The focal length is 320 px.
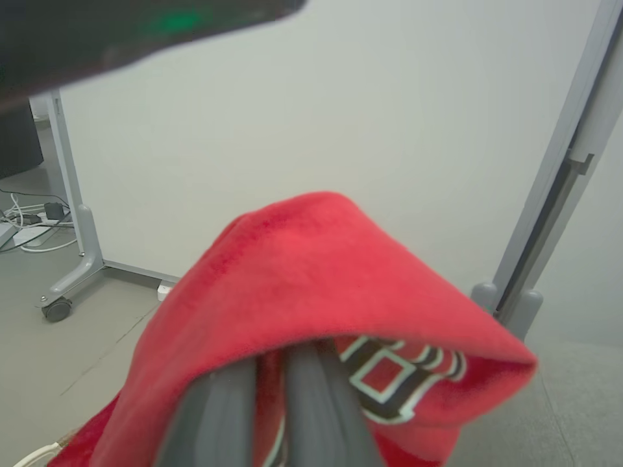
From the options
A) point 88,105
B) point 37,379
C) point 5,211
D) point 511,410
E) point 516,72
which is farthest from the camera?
point 5,211

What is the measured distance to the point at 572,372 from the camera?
33.9 cm

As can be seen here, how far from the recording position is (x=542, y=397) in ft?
1.060

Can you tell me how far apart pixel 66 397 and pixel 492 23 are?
979 mm

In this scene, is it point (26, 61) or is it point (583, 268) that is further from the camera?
point (583, 268)

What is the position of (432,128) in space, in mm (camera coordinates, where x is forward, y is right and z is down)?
(554, 200, -176)

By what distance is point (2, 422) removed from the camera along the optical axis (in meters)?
0.496

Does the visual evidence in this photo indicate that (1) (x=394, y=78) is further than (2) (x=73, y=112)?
No

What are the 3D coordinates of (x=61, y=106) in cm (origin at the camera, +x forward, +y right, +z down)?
(66.1, -57.9, -29.8)

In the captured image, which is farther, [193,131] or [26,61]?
[193,131]

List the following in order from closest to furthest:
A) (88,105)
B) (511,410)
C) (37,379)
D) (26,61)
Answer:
(26,61), (511,410), (37,379), (88,105)

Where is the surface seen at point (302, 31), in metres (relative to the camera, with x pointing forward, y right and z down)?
(0.521, -0.016, -0.336)

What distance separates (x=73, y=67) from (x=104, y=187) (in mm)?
818

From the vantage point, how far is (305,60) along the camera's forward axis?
540 mm

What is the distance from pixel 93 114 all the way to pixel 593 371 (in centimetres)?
93.0

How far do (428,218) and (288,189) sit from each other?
0.273m

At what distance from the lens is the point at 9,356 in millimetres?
614

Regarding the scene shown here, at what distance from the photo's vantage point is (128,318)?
30.09 inches

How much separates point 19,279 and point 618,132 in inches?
55.40

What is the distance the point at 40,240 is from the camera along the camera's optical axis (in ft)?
3.358

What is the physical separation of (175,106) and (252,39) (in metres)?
0.206

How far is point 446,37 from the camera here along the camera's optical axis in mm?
494

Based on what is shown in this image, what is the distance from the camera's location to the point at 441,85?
20.60 inches
